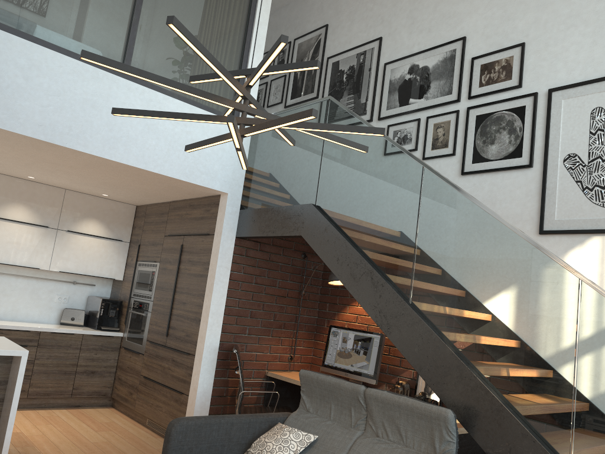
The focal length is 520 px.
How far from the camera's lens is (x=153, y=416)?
5242 mm

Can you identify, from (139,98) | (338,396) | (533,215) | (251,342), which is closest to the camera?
(338,396)

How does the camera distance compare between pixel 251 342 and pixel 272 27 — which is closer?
pixel 251 342

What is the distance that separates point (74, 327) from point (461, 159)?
4.64 metres

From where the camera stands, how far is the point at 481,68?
475 centimetres

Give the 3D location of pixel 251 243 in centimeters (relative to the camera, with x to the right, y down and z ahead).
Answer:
(-51, 16, 518)

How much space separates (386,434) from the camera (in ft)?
10.5

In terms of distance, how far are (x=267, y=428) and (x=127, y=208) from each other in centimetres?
382

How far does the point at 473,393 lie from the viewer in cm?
295

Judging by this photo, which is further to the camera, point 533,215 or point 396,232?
point 533,215

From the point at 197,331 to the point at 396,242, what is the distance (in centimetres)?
229

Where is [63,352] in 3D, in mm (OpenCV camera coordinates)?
(-2607, 1370, 5716)

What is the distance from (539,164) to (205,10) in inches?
130

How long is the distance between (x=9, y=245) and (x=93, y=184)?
3.78 ft

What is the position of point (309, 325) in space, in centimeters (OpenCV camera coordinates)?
(8, 106, 566)

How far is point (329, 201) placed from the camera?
4.22m

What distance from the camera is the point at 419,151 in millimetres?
5120

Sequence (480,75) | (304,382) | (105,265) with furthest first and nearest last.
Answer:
(105,265) > (480,75) > (304,382)

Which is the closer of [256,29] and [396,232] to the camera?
[396,232]

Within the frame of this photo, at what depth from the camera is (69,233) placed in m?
6.04

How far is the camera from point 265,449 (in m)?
3.34

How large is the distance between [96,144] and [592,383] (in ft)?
12.3

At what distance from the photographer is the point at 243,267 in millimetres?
5108
